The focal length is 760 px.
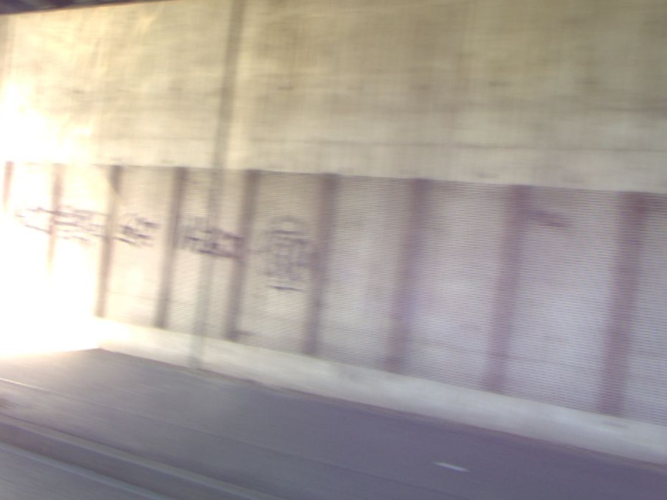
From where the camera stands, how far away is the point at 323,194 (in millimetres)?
8750

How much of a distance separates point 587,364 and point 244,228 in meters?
4.03

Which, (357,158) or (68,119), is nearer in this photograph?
(357,158)

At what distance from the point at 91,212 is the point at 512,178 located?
18.3 ft

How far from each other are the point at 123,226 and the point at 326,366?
340cm

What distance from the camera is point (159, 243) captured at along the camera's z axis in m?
9.67

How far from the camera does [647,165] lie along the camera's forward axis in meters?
7.42

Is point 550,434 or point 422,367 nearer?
point 550,434

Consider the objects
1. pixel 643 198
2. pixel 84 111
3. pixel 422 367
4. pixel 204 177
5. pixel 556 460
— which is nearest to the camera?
pixel 556 460

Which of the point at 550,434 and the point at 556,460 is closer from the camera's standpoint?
the point at 556,460

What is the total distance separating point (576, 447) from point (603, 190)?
2348 millimetres

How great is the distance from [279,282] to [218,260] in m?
0.94

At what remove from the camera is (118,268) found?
32.6 feet

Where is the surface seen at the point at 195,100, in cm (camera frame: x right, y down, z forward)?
(-176, -183, 962)

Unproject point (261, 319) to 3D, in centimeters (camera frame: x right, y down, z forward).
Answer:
(-87, 79, 900)

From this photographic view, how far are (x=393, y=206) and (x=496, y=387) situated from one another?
6.97 feet

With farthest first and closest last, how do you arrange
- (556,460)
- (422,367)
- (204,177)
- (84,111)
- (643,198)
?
(84,111) → (204,177) → (422,367) → (643,198) → (556,460)

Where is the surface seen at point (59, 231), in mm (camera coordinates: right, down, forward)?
(-3865, -255, 10420)

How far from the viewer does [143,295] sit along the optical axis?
9735 mm

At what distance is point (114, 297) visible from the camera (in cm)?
992

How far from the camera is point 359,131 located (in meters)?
8.65

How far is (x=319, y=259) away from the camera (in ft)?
28.4

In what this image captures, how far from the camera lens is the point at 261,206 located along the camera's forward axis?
9084 mm
